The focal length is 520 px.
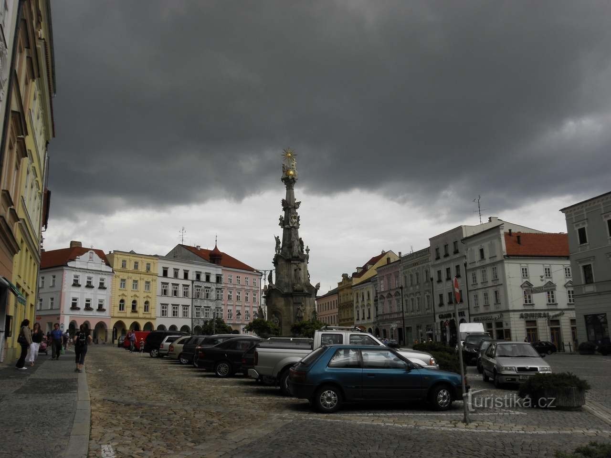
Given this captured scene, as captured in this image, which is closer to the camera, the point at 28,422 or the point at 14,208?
the point at 28,422

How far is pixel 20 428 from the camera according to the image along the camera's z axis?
8.20 metres

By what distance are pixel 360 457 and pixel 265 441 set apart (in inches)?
68.9

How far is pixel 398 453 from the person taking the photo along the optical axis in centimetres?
738

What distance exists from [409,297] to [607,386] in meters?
54.4

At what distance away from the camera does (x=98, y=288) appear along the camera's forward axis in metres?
72.4

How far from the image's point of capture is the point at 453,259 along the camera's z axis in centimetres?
6234

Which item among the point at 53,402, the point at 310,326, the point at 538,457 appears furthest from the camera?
the point at 310,326

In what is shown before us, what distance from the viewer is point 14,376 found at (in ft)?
54.5

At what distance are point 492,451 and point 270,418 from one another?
4.44 m

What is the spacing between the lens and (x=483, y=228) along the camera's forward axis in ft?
200

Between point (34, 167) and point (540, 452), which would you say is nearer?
point (540, 452)

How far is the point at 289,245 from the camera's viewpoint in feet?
138

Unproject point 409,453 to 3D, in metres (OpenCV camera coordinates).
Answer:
(1.48, 3.19, 7.42)

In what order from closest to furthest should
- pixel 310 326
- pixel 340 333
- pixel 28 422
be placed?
pixel 28 422, pixel 340 333, pixel 310 326

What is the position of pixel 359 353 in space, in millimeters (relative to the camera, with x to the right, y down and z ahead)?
(1213, 2809, 11820)

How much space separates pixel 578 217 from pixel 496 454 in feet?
140

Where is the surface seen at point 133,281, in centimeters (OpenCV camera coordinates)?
(-2539, 771, 7719)

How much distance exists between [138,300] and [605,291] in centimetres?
6035

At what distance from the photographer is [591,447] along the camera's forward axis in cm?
677

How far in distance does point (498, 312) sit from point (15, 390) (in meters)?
48.5

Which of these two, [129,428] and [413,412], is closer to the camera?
[129,428]

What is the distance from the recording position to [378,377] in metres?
11.6
